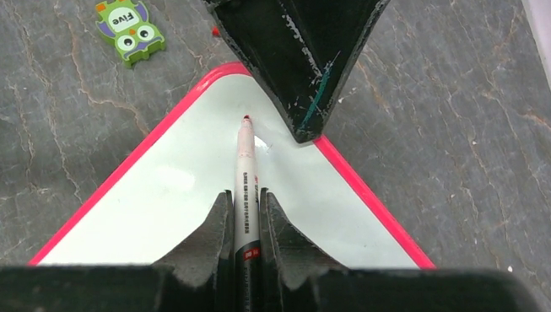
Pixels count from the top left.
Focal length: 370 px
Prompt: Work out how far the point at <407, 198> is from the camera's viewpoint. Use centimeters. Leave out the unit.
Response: 43.5

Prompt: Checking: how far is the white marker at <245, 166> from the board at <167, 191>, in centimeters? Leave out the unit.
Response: 8.0

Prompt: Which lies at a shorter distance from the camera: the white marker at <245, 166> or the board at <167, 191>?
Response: white marker

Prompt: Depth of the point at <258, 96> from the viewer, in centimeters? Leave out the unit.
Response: 18.5

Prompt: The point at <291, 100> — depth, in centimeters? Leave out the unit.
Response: 16.1

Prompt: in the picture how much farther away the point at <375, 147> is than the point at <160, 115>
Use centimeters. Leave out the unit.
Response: 6.1

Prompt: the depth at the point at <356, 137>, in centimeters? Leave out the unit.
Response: 43.4

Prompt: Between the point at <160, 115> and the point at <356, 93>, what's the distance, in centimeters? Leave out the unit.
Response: 23.1

